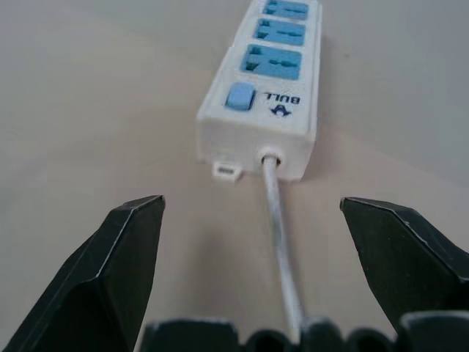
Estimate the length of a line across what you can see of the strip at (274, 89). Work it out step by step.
Physical size ≈ 6.5 cm
Opposite edges: (210, 86), (318, 92)
Apparent size = √((318 - 210)² + (92 - 86)²) = 108 px
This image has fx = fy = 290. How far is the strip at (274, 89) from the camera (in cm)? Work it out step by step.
Distance from the camera = focal length × physical size / apparent size = 290 × 6.5 / 108 = 17.5 cm
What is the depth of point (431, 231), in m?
0.069
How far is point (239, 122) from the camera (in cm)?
14.8
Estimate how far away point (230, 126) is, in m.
0.151
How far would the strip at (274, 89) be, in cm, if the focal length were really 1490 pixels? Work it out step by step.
Distance from the camera = focal length × physical size / apparent size = 1490 × 6.5 / 108 = 89.7 cm
